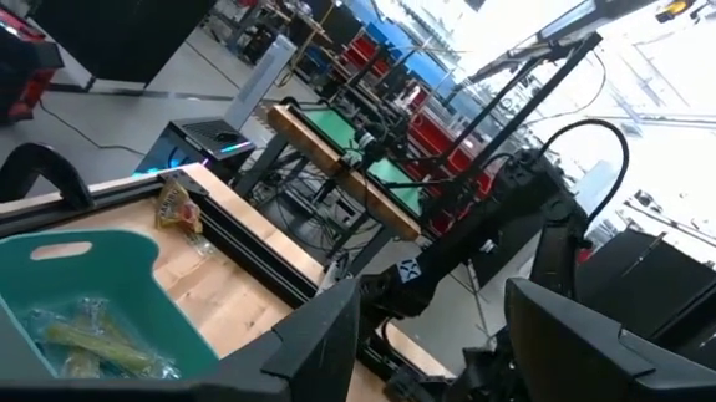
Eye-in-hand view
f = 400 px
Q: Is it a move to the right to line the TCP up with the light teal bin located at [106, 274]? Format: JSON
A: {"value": false}
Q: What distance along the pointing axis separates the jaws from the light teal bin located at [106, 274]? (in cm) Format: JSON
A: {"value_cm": 24.8}
